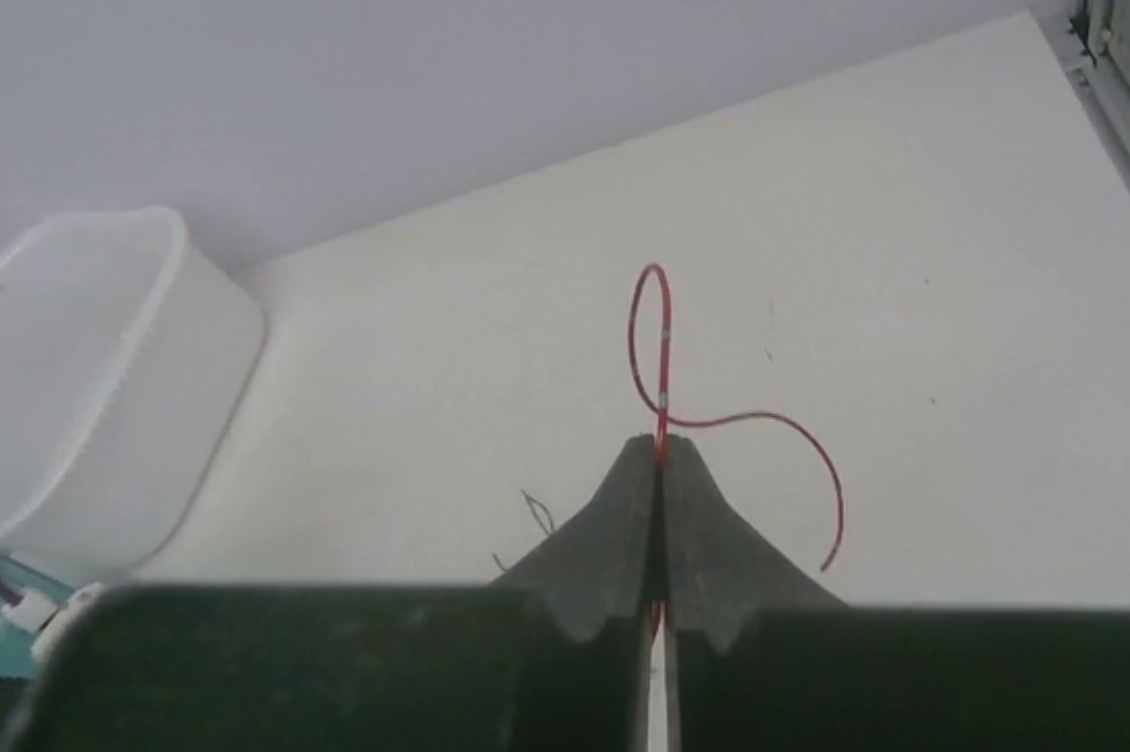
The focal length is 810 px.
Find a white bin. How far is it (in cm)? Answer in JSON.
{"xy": [84, 366], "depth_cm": 90.8}
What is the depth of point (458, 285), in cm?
83.2
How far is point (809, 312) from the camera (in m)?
0.69
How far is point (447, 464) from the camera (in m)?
0.72
